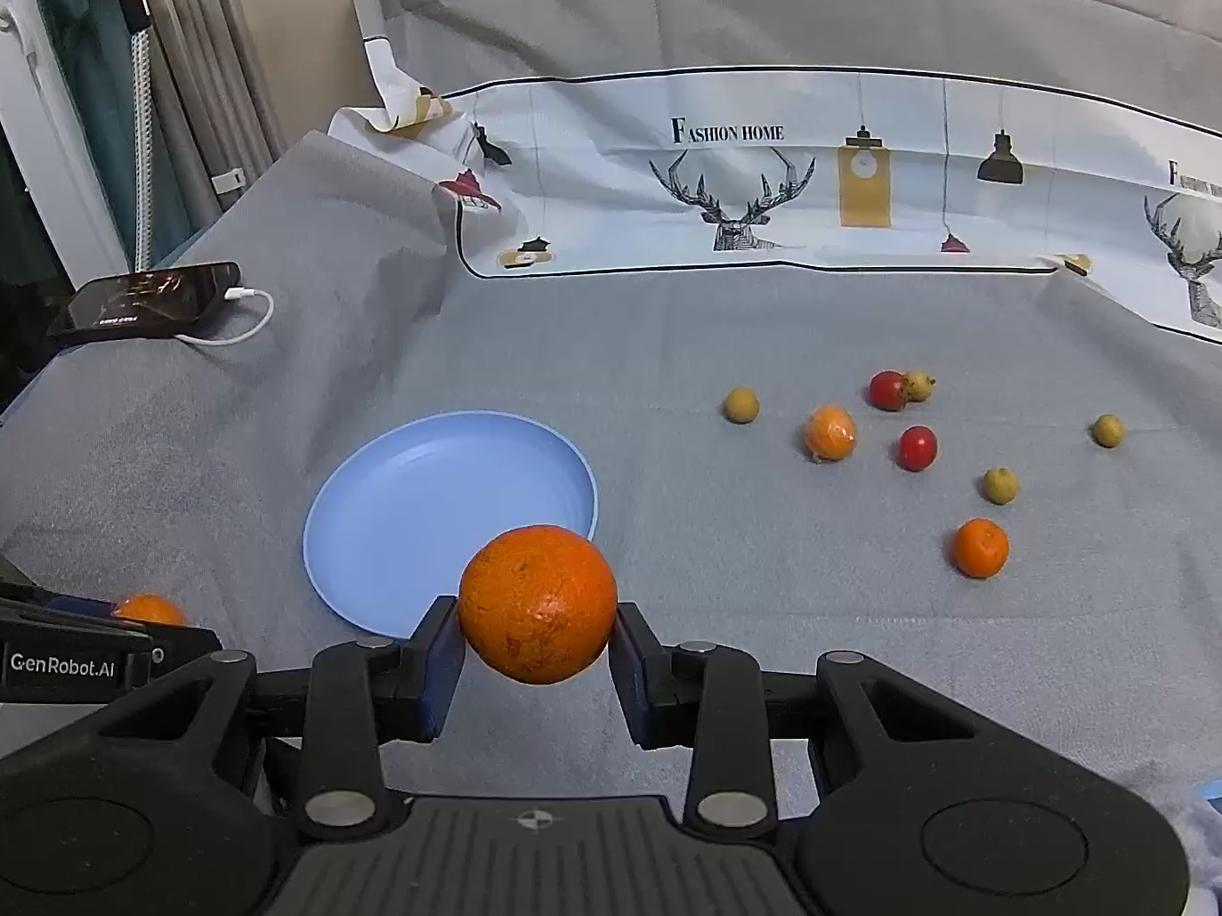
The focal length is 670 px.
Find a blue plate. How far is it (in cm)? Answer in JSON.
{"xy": [398, 522], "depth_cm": 45.9}
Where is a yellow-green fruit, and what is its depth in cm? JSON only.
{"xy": [739, 406], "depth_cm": 49.3}
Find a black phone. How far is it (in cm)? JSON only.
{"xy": [170, 302], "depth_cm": 42.2}
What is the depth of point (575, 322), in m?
0.625
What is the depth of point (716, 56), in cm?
61.5
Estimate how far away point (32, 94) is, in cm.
76.3
